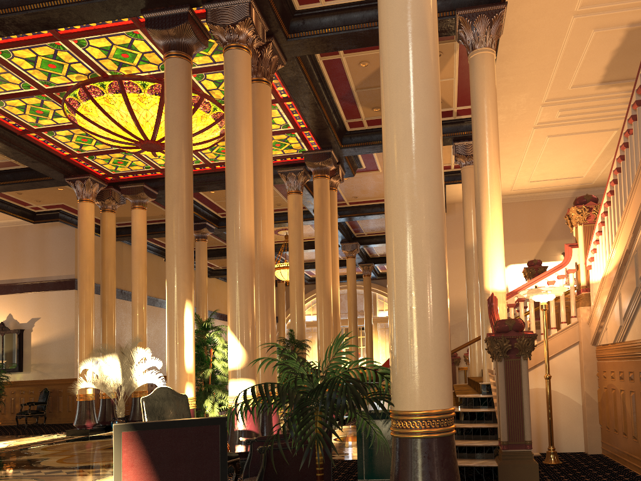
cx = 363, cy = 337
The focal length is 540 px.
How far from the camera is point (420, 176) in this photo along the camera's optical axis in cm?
301

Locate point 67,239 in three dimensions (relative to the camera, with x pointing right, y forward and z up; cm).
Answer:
(-903, 1656, 298)

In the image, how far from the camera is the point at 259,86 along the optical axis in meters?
7.76

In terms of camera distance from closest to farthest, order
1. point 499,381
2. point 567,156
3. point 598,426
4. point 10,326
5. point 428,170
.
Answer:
point 428,170, point 499,381, point 598,426, point 567,156, point 10,326

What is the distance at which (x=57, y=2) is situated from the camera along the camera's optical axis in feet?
22.5

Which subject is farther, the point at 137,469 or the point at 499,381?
the point at 499,381

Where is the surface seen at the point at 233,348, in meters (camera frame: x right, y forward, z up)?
(-1.61, 6.72, -0.14)

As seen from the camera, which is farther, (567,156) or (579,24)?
(567,156)

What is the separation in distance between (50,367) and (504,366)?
15.5m

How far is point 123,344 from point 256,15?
14.3 meters

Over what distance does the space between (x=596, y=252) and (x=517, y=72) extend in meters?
4.80

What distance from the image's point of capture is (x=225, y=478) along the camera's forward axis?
3.32 metres

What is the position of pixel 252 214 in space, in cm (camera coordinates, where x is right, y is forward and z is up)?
(-144, 694, 157)

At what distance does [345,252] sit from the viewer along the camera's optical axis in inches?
789

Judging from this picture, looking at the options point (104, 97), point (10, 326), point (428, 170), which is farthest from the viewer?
point (10, 326)

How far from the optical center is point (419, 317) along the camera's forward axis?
117 inches

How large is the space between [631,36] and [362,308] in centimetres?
2075

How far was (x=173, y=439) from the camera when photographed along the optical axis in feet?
10.6

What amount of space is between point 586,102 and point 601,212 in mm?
5937

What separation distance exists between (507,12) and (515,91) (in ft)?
8.03

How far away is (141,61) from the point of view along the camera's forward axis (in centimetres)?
859

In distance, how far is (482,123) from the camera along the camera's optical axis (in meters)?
7.24

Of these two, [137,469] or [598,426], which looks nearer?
[137,469]
